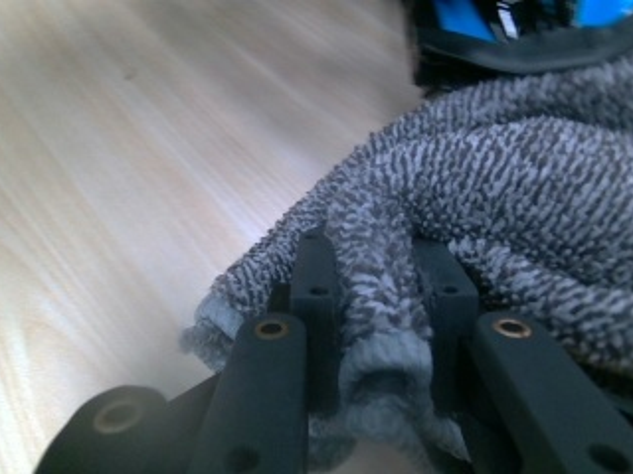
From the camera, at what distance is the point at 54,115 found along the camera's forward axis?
0.173 m

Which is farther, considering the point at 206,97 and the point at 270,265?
the point at 206,97

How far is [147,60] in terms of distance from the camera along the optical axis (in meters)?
0.174

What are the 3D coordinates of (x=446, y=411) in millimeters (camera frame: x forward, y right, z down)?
(77, 23, 32)

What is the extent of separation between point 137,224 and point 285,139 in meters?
0.058

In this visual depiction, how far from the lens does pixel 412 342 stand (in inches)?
2.83

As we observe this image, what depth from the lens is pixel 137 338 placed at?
13.2 centimetres

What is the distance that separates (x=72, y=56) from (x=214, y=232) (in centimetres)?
11.1

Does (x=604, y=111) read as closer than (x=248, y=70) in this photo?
Yes

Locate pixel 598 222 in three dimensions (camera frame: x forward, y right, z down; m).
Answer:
(0.077, 0.052, -0.003)

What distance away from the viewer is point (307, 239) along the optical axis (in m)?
0.094

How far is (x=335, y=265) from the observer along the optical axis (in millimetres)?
85

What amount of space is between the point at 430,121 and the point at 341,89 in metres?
0.061

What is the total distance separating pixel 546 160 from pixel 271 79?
0.351ft

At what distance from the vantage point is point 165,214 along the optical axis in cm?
14.6

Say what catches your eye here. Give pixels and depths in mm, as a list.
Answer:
- grey terry cloth (582,186): 79 mm

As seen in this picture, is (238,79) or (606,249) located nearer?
(606,249)

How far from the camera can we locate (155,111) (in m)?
0.163
